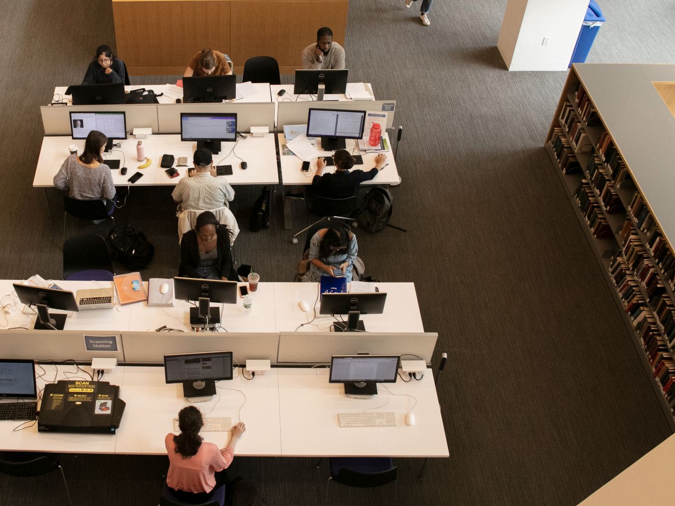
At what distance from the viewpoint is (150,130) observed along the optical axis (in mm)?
6063

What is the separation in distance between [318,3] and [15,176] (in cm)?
363

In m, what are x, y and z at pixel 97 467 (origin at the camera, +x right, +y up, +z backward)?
(-1.54, -1.38, -4.43)

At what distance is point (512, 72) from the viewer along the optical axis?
828 centimetres

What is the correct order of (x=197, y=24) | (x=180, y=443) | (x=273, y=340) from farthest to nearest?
(x=197, y=24) → (x=273, y=340) → (x=180, y=443)

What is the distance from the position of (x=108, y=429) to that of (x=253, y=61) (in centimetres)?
411

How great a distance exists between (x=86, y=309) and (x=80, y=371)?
0.44 metres

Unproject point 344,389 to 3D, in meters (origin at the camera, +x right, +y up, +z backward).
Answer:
(0.04, -0.85, -4.30)

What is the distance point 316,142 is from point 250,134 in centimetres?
60

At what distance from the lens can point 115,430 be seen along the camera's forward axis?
401 centimetres

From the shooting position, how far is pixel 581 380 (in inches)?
205

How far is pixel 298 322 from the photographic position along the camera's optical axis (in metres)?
4.61

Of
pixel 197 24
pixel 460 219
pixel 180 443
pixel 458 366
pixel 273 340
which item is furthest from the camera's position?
pixel 197 24

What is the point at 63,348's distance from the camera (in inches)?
167

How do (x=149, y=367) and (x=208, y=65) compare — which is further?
(x=208, y=65)

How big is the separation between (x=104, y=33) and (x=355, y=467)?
21.0 ft

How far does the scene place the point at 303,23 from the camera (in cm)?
770

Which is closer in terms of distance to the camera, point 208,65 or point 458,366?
point 458,366

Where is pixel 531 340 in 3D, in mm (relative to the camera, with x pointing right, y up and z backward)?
(1518, -690, -5436)

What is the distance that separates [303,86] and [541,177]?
2.53 m

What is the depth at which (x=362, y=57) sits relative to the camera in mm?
8284

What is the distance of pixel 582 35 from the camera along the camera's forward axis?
8.14 meters

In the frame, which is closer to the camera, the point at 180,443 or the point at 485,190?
the point at 180,443
